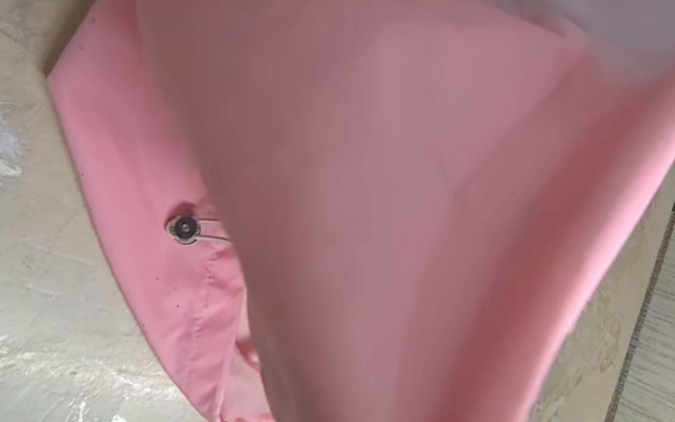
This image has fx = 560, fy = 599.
1. The point at x=180, y=306 is further than the point at x=26, y=131 by how much?
Options: 12.4cm | 1.5cm | 3.1cm | 6.2cm
6.2cm
2. Find the real distance, not the image one, between the point at x=144, y=217 and the point at x=26, y=131.
Options: 4.3cm | 6.9cm
6.9cm
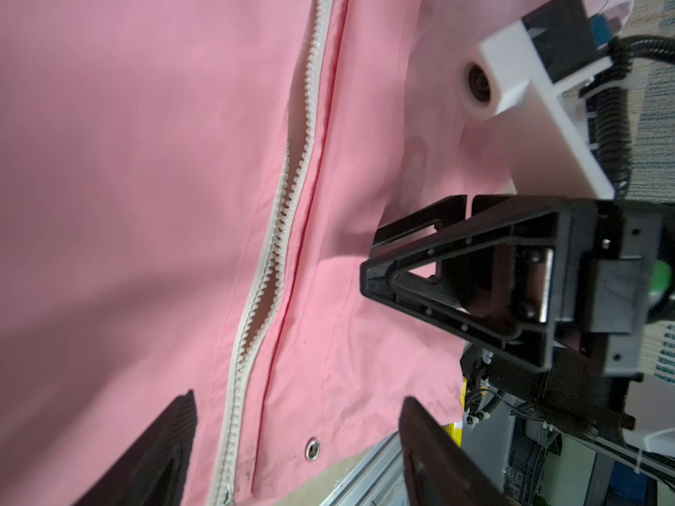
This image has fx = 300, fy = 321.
3. Find the real distance, not the image one, between the point at x=569, y=133 and the point at x=315, y=183.
Options: 7.8cm | 5.4cm | 11.2cm | 3.8cm
11.2cm
